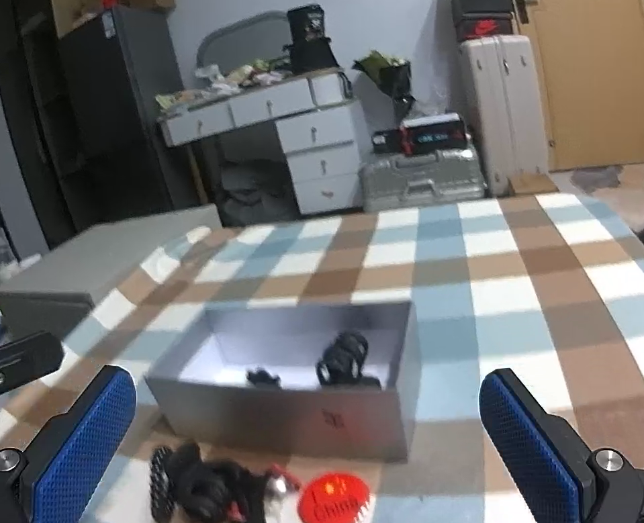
Quick sanity check: the spot at pixel (500, 145) more than 86cm out from the camera? True or false?
=> True
Which one's nearer, the spot at pixel (430, 150) or the spot at pixel (178, 14)? Tell me briefly.
=> Going with the spot at pixel (430, 150).
How far is the spot at pixel (145, 122) away from the spot at pixel (178, 14)? (in centimetres) Answer in a sentence.
=> It comes to 78cm.
How distant is the spot at pixel (374, 447) from the spot at pixel (430, 150)? (in centimetres) Tell me briefly.
=> Best guess: 139cm.
How much farther away does the spot at pixel (367, 80) sit than the spot at pixel (374, 447)? (in centimetres) Tell me briefly.
=> Estimated 173cm.
Does the gap between the lens and the spot at pixel (270, 22) exceed 270cm? True or false?
=> False
Estimate depth: the spot at pixel (145, 122). (in centimetres) Tell me briefly.
=> Approximately 191cm.
For the log: distance between the spot at pixel (500, 145) and the spot at pixel (270, 22)? (in centimetres) Tell me briefly.
=> Straight line: 134cm.
